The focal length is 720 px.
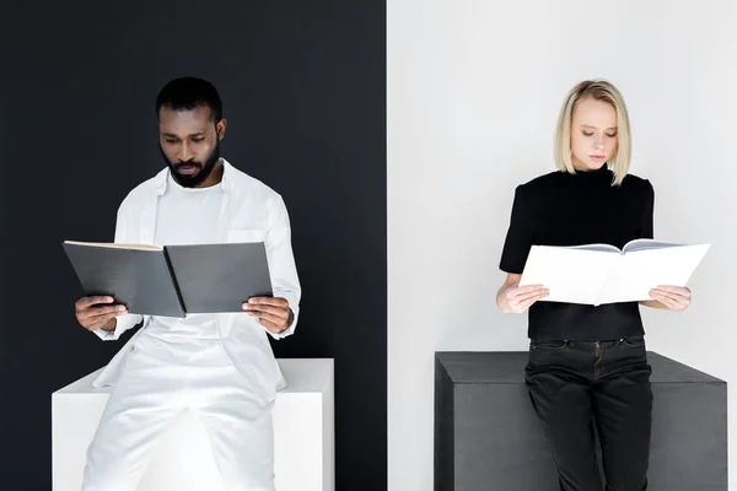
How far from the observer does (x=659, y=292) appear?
2152 mm

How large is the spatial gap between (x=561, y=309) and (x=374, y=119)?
1169 millimetres

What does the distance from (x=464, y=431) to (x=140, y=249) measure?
3.93 ft

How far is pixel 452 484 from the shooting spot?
2.42 meters

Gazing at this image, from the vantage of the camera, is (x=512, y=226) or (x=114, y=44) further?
(x=114, y=44)

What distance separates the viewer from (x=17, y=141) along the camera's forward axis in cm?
295

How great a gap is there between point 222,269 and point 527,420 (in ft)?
3.70

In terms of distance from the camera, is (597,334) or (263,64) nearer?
(597,334)

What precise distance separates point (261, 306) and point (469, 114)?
57.3 inches

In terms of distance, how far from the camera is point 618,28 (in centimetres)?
300

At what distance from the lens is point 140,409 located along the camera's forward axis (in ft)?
6.61

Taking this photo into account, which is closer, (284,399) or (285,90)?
(284,399)

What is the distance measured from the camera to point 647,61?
9.88 ft

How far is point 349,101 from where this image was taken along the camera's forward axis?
296 cm

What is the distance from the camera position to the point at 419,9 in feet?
9.77

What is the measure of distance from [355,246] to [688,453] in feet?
4.69

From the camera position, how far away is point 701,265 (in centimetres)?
304

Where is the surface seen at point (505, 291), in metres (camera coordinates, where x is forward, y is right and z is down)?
(2.25, 0.43, 0.14)

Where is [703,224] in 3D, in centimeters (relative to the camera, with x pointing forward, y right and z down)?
(303, 140, -9)

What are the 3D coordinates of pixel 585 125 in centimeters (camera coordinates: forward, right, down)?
(228, 68, -38)

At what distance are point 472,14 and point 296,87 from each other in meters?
0.79
